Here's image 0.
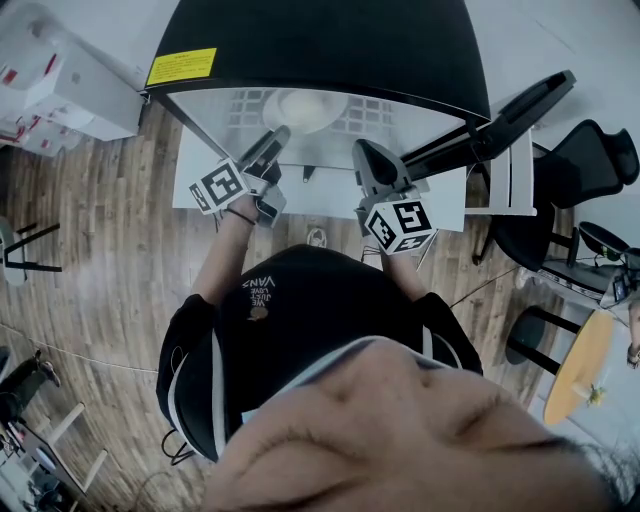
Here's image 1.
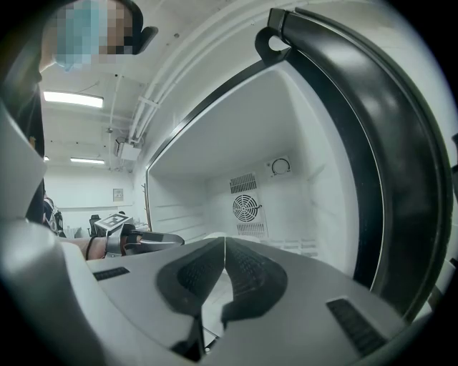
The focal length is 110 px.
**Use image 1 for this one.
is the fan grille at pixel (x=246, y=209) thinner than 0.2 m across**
yes

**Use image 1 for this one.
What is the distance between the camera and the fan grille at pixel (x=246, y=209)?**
0.300 m

